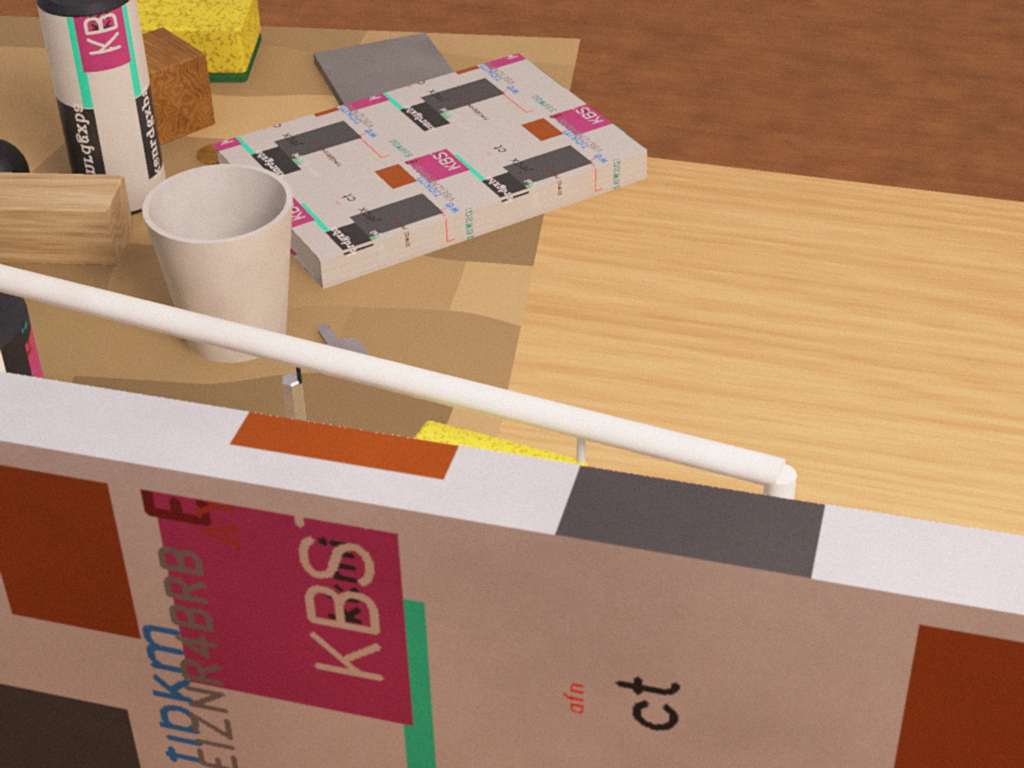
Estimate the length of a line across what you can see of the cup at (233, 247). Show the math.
True size ≈ 6.7 cm
Edges: (153, 244), (289, 250)
Apparent size = √((289 - 153)² + (250 - 244)²) = 136 px
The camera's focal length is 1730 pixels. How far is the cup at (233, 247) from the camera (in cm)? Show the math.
Depth = focal length · true size / apparent size = 1730 · 6.7 / 136 = 85.2 cm
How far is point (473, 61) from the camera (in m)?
1.16
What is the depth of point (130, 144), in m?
0.98
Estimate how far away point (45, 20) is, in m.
0.94
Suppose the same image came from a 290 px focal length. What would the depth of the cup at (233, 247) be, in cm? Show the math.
Depth = focal length · true size / apparent size = 290 · 6.7 / 136 = 14.3 cm
